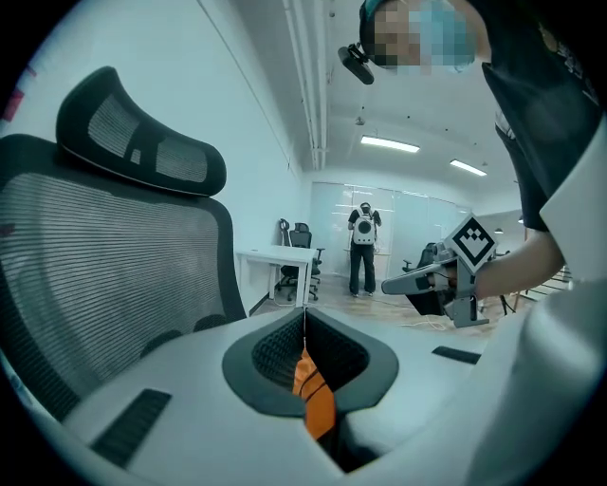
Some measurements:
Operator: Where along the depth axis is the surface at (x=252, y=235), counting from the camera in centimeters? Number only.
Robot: 141
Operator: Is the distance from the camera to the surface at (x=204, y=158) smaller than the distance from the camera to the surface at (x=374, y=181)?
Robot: yep
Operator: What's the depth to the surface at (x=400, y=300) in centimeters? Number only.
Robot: 224
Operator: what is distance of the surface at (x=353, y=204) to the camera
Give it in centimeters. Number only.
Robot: 371
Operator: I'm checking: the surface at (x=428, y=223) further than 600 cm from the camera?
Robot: nope
